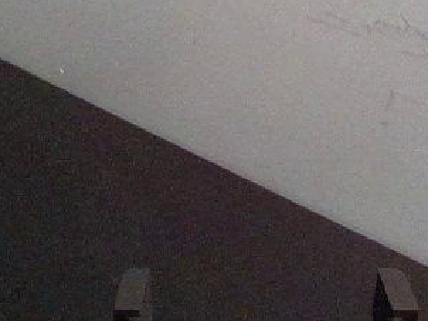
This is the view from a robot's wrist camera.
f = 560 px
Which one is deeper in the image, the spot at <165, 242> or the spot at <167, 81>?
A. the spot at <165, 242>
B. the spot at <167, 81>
B
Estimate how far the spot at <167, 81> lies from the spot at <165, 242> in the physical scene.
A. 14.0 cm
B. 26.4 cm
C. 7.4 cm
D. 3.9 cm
A
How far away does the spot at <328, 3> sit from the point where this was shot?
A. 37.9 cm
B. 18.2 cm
A
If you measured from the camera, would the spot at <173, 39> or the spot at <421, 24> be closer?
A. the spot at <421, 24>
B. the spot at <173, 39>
A
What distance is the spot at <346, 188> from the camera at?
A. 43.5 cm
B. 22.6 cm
A
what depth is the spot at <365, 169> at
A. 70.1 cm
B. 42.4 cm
B
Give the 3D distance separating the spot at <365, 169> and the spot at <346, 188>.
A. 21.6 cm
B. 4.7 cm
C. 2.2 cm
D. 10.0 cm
C
